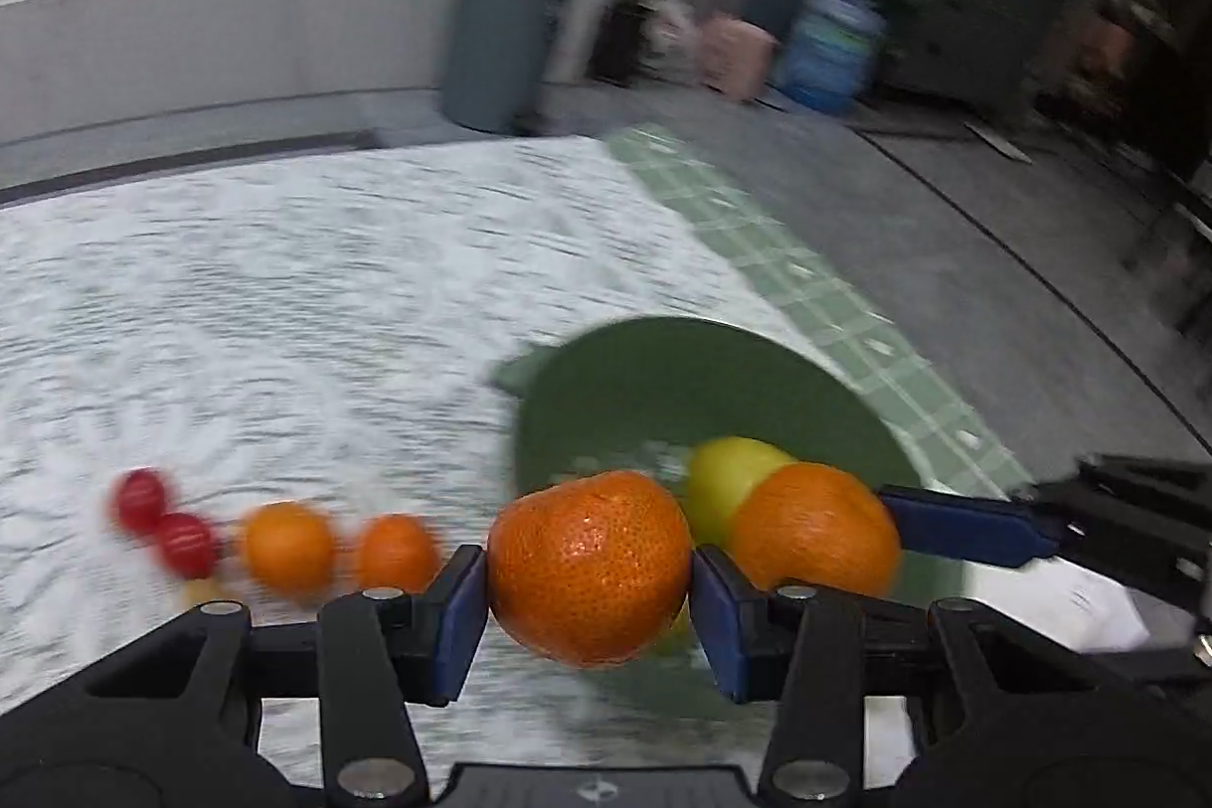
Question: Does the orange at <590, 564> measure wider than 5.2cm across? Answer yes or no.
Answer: No

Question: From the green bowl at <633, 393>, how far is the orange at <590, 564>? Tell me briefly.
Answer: The orange at <590, 564> lies at a distance from the green bowl at <633, 393> of about 24.0cm.

